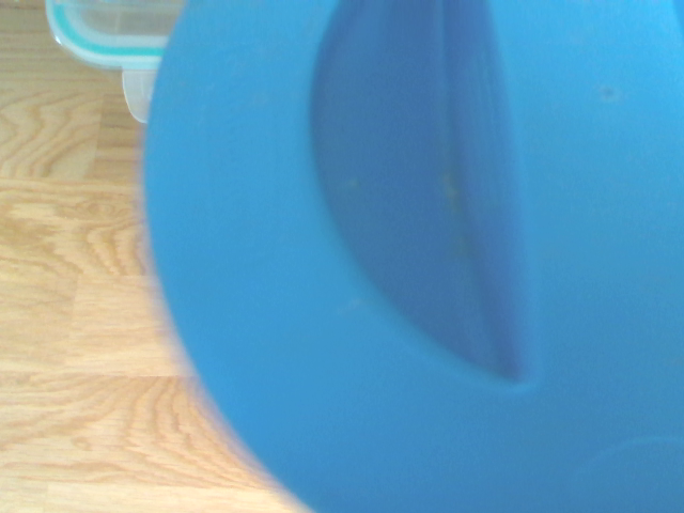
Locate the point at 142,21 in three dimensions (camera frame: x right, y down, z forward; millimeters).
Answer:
(-100, -114, 327)

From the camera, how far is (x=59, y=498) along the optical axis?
30.8 cm

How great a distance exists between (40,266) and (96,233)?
0.032 m

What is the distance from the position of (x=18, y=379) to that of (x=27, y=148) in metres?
0.122

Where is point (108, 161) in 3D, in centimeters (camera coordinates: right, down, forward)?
(-12.5, -4.7, 34.8)

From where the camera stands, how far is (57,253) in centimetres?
33.5

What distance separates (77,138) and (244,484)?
201 mm

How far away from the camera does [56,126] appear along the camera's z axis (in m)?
0.352

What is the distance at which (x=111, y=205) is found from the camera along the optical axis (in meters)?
0.342

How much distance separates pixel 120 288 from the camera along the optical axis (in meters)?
0.332

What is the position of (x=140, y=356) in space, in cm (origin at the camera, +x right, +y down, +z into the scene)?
(-10.1, 5.3, 32.4)

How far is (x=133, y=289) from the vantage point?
332 mm

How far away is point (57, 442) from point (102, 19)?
0.204 metres

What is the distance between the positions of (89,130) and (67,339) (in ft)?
0.368

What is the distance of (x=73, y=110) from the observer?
355 mm

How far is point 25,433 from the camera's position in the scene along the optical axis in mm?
314

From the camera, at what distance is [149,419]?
0.317 m

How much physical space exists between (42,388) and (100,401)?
0.029 m
